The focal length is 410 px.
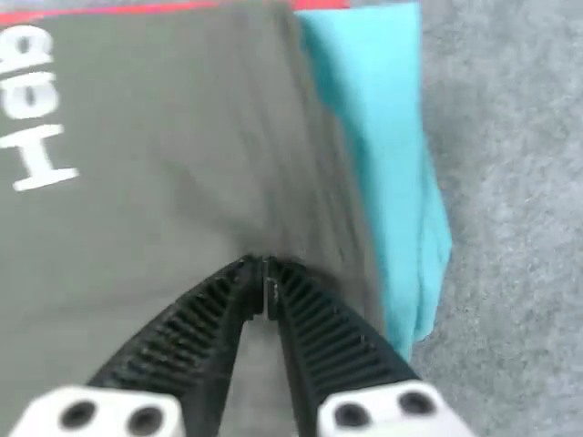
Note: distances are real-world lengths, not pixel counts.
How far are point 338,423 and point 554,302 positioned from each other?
0.600 feet

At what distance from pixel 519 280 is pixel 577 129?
77 mm

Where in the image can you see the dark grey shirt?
[138, 182]

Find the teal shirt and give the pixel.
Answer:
(392,137)

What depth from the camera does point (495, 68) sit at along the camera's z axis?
0.191 m

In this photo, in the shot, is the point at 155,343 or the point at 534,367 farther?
the point at 534,367

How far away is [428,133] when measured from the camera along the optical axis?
0.195 meters

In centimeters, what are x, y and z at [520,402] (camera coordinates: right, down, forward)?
(12.3, 9.9, 21.7)

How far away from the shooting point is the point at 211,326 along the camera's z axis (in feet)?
0.336

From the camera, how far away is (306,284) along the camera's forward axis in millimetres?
119

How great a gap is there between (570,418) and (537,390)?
0.028m

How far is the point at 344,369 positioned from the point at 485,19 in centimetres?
17.4

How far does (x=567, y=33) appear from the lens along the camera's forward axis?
0.189 metres

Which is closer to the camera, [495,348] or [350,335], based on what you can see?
[350,335]

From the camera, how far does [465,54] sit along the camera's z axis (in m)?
0.190

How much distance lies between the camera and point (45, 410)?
7.2 centimetres

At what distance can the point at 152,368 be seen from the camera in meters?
0.087

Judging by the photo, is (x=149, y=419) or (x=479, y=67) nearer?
(x=149, y=419)

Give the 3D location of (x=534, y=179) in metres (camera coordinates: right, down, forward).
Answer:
(0.117, -0.016, 0.197)
